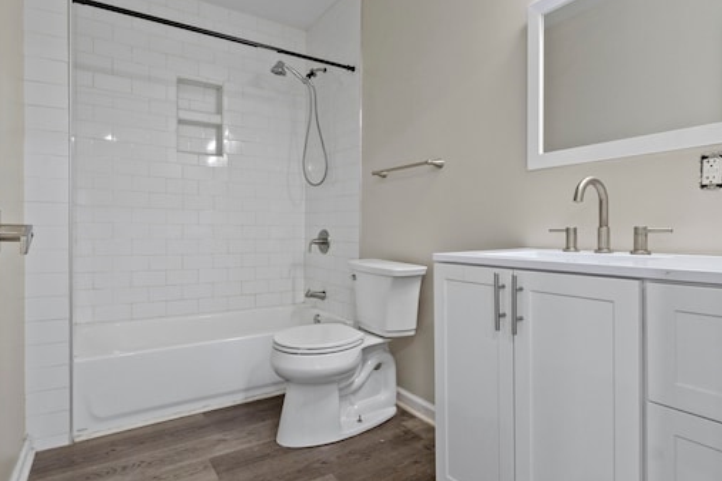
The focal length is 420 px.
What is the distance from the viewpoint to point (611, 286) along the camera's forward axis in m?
0.97

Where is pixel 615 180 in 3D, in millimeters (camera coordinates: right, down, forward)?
(860, -206, 1388)

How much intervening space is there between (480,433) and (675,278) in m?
0.74

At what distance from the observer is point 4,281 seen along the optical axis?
4.58 ft

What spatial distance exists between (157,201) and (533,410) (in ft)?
8.57

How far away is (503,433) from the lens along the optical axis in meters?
1.23

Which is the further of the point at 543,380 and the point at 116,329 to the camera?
the point at 116,329

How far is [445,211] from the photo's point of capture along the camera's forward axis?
2.08 meters

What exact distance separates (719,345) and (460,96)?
1.48 meters

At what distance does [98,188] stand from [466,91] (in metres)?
2.31

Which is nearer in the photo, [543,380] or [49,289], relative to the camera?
[543,380]

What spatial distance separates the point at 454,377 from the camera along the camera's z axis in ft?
4.61

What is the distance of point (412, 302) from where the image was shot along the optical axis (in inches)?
85.0

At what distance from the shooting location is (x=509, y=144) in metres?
1.75

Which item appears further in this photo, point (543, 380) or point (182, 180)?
point (182, 180)

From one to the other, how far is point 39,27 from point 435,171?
1927mm

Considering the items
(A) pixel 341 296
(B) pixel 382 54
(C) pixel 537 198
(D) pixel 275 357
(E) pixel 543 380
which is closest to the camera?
(E) pixel 543 380

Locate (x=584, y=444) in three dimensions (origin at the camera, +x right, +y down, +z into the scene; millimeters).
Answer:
(540, 491, 1027)

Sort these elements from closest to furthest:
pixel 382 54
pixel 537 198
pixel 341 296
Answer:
pixel 537 198, pixel 382 54, pixel 341 296

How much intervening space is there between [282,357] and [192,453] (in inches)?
22.3

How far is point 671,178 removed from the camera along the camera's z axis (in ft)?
4.11

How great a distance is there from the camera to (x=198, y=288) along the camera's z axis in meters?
3.01

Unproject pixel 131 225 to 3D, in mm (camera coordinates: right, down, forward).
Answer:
(-1500, -103, 2788)
